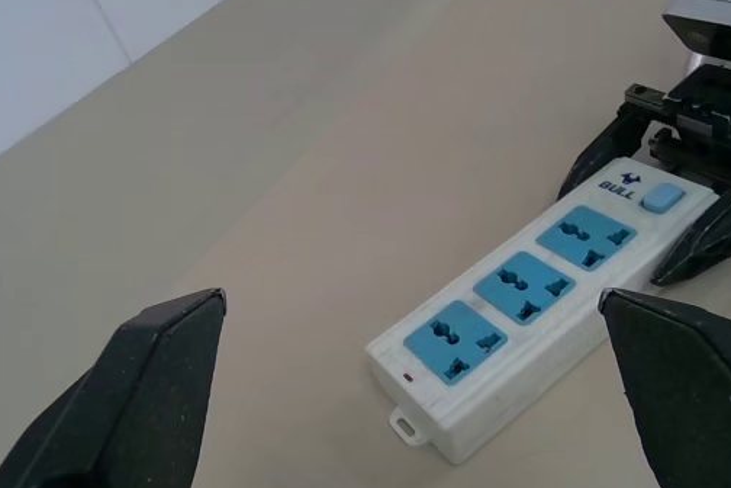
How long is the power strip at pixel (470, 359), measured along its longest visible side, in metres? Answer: 0.178 metres or so.
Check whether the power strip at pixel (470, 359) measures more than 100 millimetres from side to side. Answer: nope
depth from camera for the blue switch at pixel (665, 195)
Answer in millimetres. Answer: Its depth is about 262 millimetres.
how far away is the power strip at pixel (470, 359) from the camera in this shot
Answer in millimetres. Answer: Maybe 235 millimetres.
